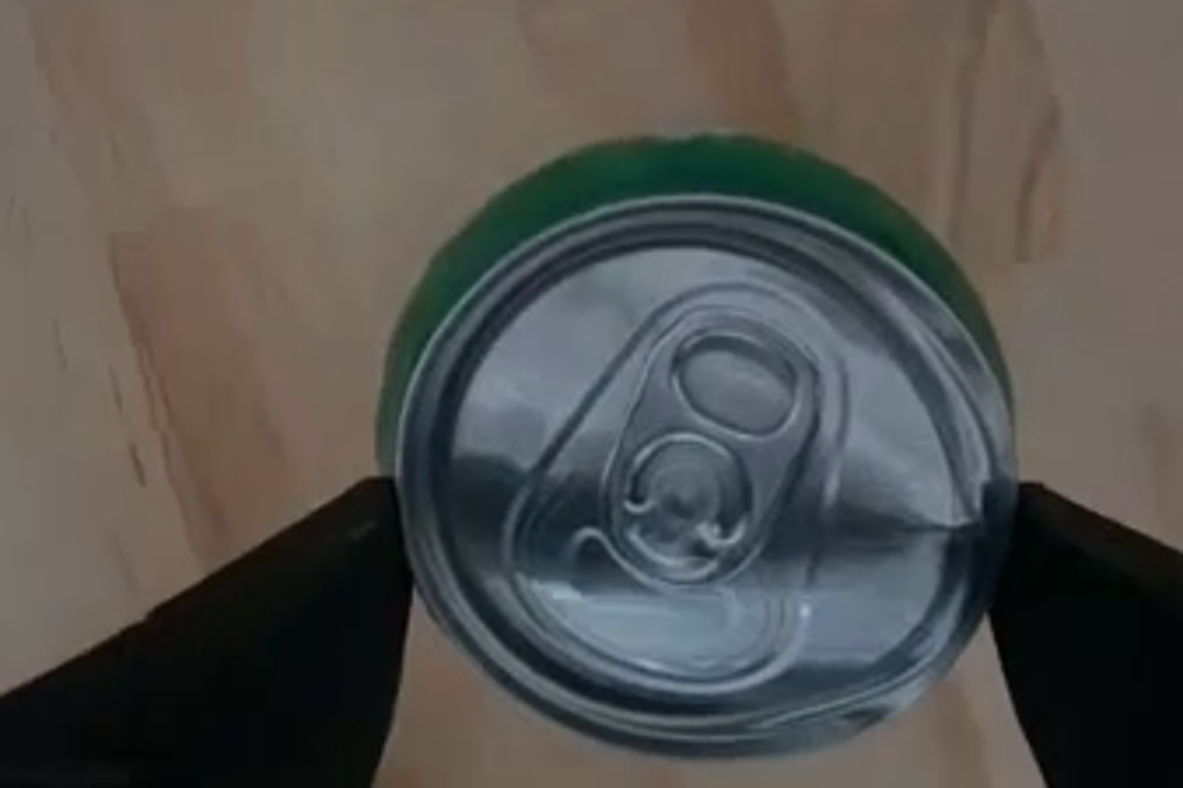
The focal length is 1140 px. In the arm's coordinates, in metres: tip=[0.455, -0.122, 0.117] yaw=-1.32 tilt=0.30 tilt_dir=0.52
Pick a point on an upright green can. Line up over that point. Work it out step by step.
Upright green can: pixel (694, 481)
Where the gripper would land: (706, 541)
Gap right in the picture ≈ -0.001 m
Gap up in the picture ≈ 0.008 m
Picture right, in the arm's axes = (cos(yaw), sin(yaw)) = (cos(-1.32), sin(-1.32)) = (0.248, -0.969)
Picture up, in the arm's axes = (-sin(yaw), cos(yaw)) = (0.969, 0.248)
Move = gap right · picture right + gap up · picture up = -0.001 · (0.248, -0.969) + 0.008 · (0.969, 0.248) = (0.008, 0.003) m
New position = tip + move = (0.455, -0.122) + (0.008, 0.003) = (0.463, -0.119) m
Distance to move = √(0.008² + 0.003²) = 0.009 m
Lined up before the move (within 0.02 m)? 0.009 < 0.02, so yes
